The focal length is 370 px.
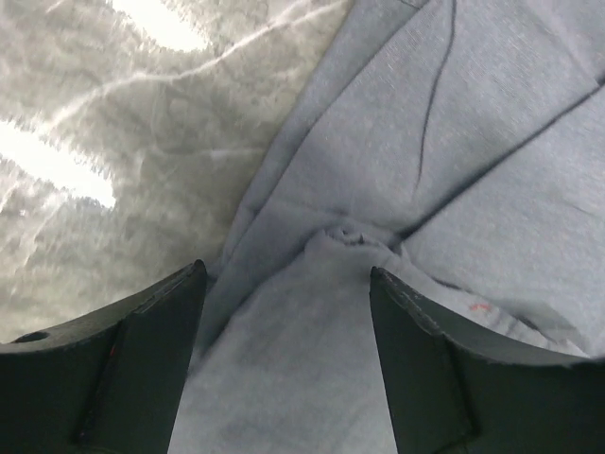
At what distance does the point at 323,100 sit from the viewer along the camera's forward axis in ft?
0.481

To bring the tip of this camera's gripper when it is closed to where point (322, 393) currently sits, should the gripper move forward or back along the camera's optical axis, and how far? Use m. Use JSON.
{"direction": "forward", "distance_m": 0.026}

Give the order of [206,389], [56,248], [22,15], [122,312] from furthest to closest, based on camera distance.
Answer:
[206,389]
[56,248]
[22,15]
[122,312]

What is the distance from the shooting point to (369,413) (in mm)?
185

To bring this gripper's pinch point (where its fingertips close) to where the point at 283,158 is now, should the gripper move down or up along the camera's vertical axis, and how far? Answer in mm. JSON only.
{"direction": "up", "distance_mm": 46}

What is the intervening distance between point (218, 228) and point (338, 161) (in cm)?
5.7

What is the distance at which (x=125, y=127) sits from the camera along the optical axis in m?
0.131

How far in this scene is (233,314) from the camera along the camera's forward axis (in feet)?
0.507

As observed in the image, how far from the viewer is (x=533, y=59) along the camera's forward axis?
0.164m

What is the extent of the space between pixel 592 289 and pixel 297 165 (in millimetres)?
172

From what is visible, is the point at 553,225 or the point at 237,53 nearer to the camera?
the point at 237,53

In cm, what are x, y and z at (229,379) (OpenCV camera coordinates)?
(-3.1, 6.5, 16.0)

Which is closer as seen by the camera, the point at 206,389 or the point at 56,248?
the point at 56,248

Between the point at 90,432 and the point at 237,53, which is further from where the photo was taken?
the point at 237,53

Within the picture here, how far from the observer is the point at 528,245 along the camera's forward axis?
179mm

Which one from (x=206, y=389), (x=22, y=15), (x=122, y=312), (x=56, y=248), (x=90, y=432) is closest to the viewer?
(x=90, y=432)

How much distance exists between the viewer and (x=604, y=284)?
194 mm

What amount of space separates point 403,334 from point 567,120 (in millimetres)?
140

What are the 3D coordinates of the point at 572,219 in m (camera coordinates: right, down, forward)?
(0.132, -0.005, 0.177)

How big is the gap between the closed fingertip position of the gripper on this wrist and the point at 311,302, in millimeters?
19

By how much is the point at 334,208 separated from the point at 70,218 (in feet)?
0.335

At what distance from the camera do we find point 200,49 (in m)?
0.129

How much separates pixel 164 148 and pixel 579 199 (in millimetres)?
188

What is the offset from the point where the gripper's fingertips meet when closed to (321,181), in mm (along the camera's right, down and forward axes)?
(14, -38, 4)

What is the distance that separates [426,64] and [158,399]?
0.156 meters

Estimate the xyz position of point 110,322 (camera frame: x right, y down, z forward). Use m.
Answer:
(-0.044, 0.022, 0.086)

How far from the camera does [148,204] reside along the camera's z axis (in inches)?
5.61
